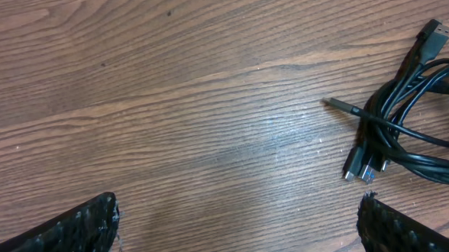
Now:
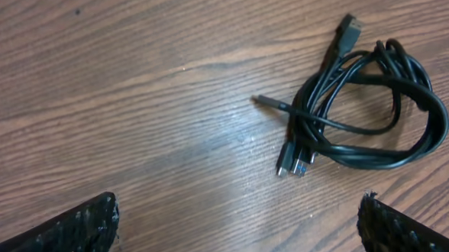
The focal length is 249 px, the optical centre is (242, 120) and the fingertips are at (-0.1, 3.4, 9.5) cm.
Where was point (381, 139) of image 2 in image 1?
out of view
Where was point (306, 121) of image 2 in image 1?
[380, 126]
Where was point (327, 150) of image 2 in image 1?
[402, 158]
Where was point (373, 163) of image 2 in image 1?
out of view
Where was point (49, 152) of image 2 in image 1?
[139, 133]
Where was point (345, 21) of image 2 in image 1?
[429, 27]
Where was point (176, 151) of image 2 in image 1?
[246, 145]
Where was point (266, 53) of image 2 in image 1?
[340, 57]
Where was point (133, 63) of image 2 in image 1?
[213, 60]
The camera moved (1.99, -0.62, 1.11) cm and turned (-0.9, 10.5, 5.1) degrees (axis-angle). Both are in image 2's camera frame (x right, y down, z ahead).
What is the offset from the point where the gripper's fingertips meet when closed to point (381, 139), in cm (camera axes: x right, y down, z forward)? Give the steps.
Same point in image 1: out of view, so can't triangulate
Estimated depth ~ 23.1 cm
Right of the camera = (x - centre x) * depth / focal length = (381 - 242) * 23.1 / 249 = 12.9 cm
Down from the camera = (y - centre y) * depth / focal length = (139 - 120) * 23.1 / 249 = 1.8 cm
From the fingertips = (right, down, depth) - fingertips = (12.9, 1.8, 23.1) - (-0.1, 3.4, 9.5) = (13.0, -1.6, 13.6) cm
If I closed now, would that point be between the fingertips? no
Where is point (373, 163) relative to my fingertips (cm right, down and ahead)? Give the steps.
Same point in image 1: out of view, so can't triangulate
Estimated depth ~ 17.8 cm
Right of the camera = (x - centre x) * depth / focal length = (373 - 242) * 17.8 / 249 = 9.4 cm
Down from the camera = (y - centre y) * depth / focal length = (163 - 120) * 17.8 / 249 = 3.1 cm
From the fingertips = (right, down, depth) - fingertips = (9.4, 3.1, 17.8) - (-0.1, 3.4, 9.5) = (9.5, -0.3, 8.3) cm
If I closed now, would that point be between the fingertips? no
